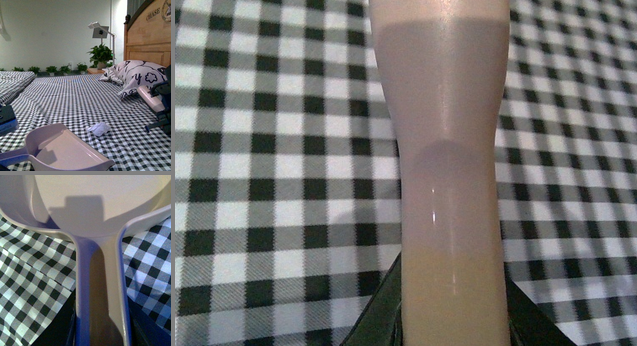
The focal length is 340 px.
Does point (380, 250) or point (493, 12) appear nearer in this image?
point (493, 12)

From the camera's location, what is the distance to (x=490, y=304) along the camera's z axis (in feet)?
0.23

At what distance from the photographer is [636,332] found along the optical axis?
194mm

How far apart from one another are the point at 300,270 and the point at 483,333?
0.11 metres

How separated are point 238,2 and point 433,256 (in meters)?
0.21

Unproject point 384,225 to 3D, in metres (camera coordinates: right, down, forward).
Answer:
(-0.011, 0.027, 0.174)

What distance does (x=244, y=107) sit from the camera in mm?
182

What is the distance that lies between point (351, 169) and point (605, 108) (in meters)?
0.21

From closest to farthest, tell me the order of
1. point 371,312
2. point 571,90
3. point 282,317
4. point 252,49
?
1. point 371,312
2. point 282,317
3. point 252,49
4. point 571,90

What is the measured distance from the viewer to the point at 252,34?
0.651ft

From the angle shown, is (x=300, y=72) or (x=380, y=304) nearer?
(x=380, y=304)

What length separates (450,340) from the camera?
0.215ft

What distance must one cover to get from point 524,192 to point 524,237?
29 mm

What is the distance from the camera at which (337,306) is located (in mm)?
154

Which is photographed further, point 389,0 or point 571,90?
point 571,90

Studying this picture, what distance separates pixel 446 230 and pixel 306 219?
0.367 feet

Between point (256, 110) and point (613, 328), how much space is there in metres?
0.24

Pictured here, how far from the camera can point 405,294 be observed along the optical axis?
75 mm

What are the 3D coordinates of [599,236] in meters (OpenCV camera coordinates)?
(0.126, 0.041, 0.212)

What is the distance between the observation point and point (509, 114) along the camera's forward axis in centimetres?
22.7

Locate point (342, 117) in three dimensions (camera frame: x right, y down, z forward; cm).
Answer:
(-3.6, -3.2, 19.3)

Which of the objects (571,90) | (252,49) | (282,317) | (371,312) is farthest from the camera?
(571,90)

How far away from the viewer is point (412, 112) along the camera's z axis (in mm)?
83
